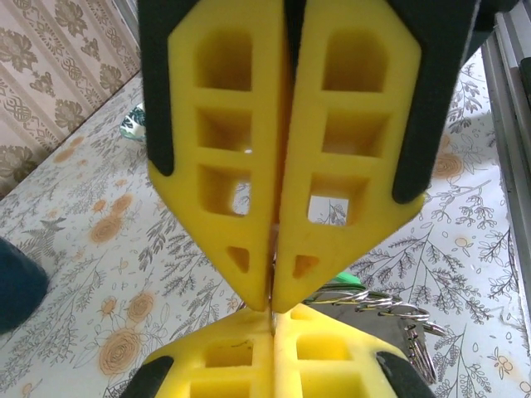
- State the distance between the gripper fingertips and the dark blue mug near column 22, row 278.
[a] 22.0in [b] 54.4in [c] 34.6in [d] 14.0in
- [d] 14.0in
